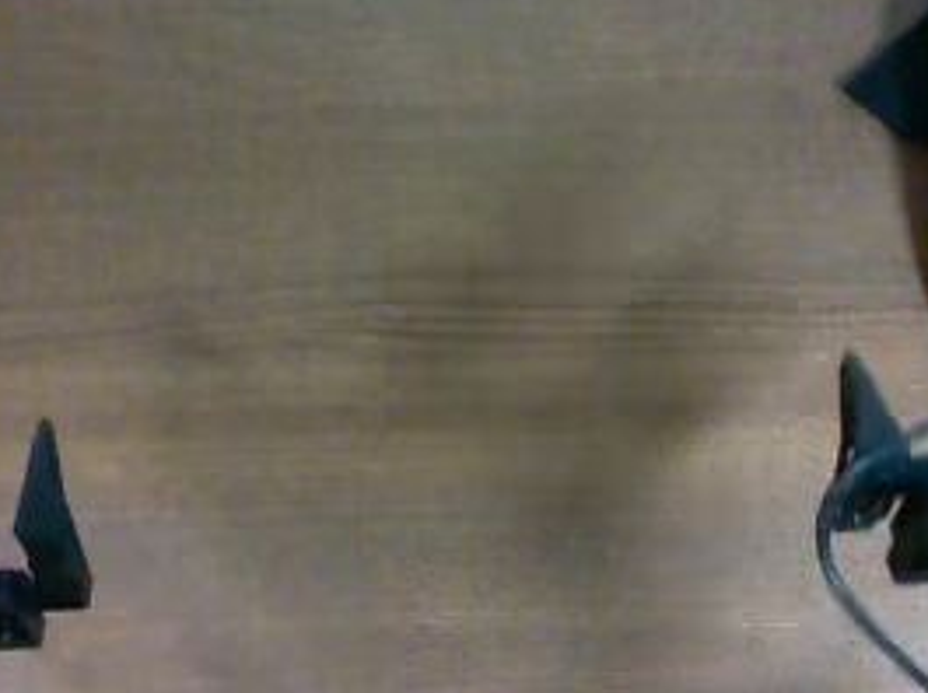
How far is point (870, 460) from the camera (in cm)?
66.9
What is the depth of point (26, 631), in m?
0.73
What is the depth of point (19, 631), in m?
0.73
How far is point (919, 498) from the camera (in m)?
0.66
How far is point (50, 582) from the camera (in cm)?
73.2
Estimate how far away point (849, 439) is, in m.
0.73
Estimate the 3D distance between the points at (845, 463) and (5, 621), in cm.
38.5
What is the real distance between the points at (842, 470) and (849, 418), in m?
0.03
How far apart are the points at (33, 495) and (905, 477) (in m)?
0.38
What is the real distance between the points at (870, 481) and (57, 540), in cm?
35.3
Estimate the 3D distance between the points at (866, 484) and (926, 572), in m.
0.06
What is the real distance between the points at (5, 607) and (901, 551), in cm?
39.1
